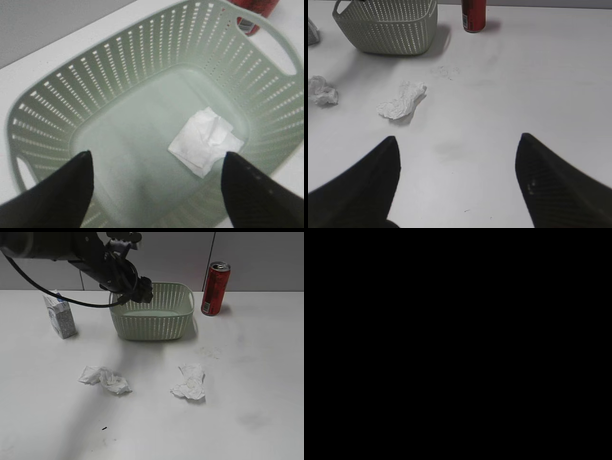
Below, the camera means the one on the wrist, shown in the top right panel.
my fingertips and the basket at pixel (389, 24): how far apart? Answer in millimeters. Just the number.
388
